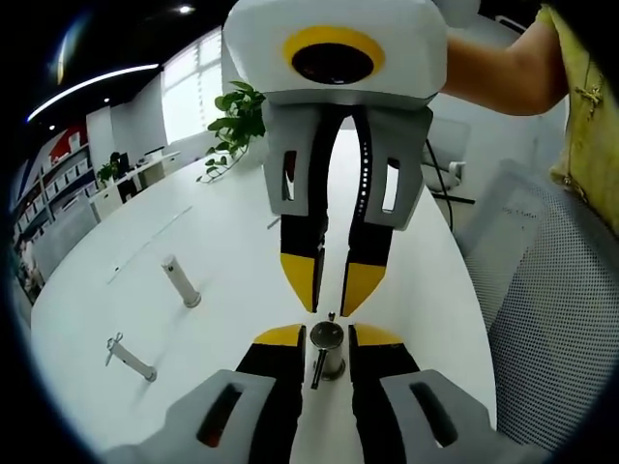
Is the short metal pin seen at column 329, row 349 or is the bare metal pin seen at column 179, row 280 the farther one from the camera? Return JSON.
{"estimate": "bare metal pin"}
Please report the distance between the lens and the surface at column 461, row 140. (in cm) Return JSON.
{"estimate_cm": 124.5}
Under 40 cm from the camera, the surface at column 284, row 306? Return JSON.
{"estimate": true}
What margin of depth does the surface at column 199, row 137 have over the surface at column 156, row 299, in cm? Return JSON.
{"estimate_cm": 232.2}
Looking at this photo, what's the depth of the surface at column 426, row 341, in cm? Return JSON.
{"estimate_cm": 15.3}
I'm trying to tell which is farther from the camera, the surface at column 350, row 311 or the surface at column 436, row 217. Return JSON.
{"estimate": "surface at column 436, row 217"}
